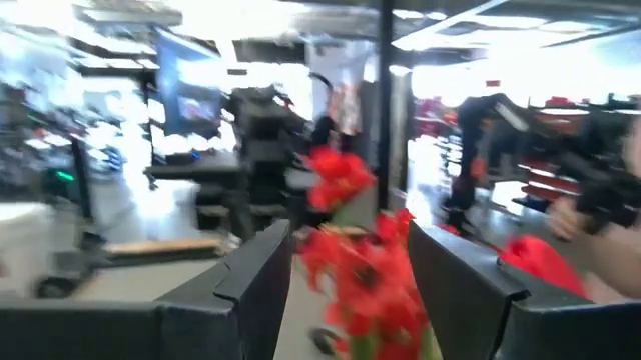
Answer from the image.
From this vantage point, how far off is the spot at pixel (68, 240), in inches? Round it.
114 in or so.

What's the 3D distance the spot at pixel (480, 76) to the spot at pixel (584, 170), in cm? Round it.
About 473 cm, straight-line.

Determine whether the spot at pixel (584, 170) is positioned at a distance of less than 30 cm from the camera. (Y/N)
N

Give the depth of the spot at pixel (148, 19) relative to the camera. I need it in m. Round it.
Looks like 4.52 m.

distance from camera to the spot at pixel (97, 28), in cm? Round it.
434 cm.

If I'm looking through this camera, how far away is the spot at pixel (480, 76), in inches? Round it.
Around 185 in.

